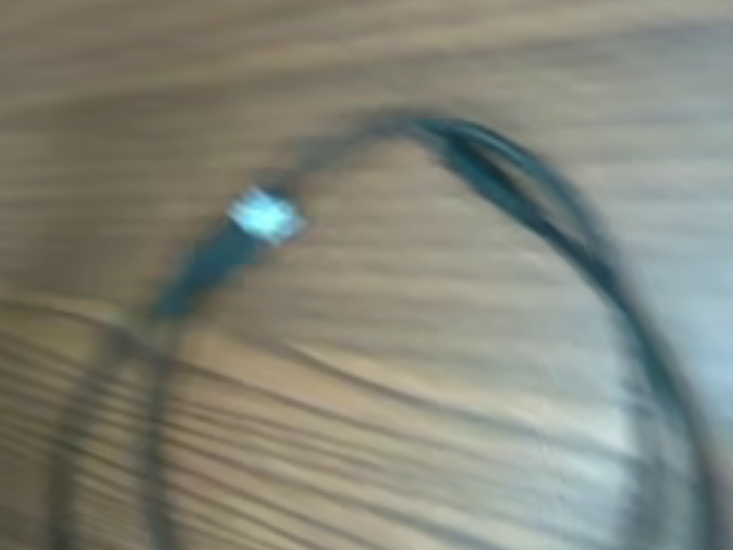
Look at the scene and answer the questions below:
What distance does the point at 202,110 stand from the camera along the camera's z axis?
0.30 metres

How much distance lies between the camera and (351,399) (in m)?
0.27

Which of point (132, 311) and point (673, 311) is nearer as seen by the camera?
point (673, 311)

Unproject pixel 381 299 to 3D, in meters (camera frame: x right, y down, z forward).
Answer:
(0.004, 0.007, 0.269)

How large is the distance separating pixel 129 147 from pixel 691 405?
0.19 m

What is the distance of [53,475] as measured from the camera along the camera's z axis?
0.32 metres

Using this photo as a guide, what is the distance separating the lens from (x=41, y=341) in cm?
32.5

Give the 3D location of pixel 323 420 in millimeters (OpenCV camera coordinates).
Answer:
(-12, 40, 273)

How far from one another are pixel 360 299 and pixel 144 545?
10.2cm

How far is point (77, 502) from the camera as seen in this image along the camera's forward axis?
0.31 m

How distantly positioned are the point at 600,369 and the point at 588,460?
2.2 cm

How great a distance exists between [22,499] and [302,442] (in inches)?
4.27

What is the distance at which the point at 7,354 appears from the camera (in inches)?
13.01

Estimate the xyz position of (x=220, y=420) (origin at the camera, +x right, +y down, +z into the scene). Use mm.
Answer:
(-43, 43, 289)

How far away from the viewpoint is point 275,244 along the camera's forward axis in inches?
11.30

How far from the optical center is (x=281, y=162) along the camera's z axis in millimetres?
290

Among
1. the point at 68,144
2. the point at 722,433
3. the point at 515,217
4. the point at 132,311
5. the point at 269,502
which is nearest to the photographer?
the point at 722,433

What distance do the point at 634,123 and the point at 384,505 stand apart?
11.7 cm

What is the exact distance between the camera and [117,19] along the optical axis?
32.6 cm

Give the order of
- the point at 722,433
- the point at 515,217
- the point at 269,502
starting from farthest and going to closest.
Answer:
the point at 269,502
the point at 515,217
the point at 722,433

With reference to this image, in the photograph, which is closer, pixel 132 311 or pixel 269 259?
pixel 269 259

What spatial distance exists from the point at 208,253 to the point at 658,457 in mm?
142
